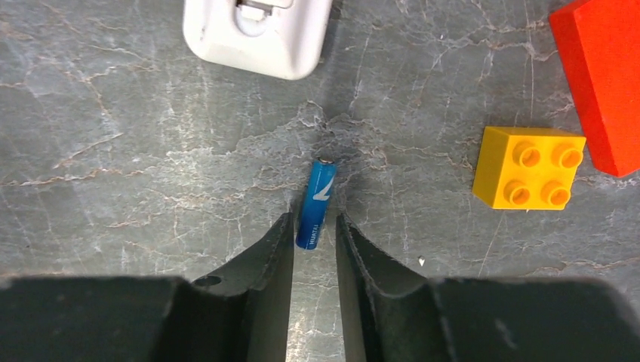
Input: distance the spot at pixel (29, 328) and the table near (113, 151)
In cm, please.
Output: 12.9
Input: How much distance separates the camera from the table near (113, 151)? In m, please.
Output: 0.141
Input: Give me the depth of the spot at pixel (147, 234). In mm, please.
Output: 156
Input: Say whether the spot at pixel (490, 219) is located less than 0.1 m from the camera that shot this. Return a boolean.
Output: false
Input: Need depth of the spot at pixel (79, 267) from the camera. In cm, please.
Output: 16.1
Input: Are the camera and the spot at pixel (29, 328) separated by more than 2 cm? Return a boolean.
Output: true
